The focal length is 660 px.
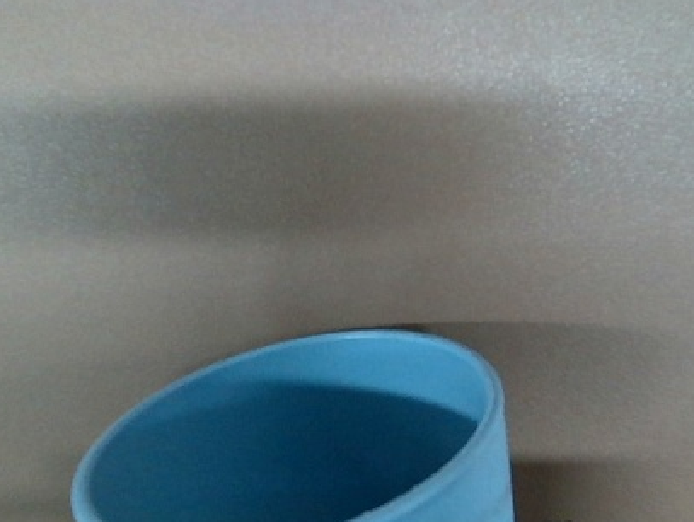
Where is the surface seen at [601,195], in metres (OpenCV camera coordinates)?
(0.054, -0.014, 0.138)

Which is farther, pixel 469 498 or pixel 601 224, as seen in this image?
pixel 601 224

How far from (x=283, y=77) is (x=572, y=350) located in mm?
87

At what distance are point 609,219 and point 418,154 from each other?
0.04 metres

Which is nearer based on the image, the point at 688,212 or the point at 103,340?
the point at 688,212

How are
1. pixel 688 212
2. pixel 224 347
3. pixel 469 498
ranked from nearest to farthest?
1. pixel 469 498
2. pixel 688 212
3. pixel 224 347

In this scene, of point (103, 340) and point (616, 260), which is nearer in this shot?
point (616, 260)

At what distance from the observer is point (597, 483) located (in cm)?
15.0

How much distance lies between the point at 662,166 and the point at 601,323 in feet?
0.12

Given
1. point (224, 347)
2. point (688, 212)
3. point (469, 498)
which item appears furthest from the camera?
point (224, 347)

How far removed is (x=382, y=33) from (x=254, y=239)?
52 mm

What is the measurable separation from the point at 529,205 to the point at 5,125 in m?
0.12

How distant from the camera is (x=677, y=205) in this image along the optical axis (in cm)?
13.6

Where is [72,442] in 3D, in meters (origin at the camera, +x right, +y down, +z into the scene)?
(-0.068, 0.046, 0.167)

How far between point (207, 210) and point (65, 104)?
3.8 cm

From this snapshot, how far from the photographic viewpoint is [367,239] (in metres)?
0.15

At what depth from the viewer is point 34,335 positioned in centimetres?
16.2

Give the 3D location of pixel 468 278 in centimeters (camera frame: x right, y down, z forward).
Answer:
(2.7, 0.4, 14.5)

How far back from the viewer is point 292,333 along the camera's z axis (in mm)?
154

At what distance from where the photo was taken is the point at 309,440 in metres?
0.15

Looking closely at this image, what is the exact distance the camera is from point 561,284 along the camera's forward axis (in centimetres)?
14.2

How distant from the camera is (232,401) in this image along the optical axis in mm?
151

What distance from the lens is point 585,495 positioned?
0.15 m
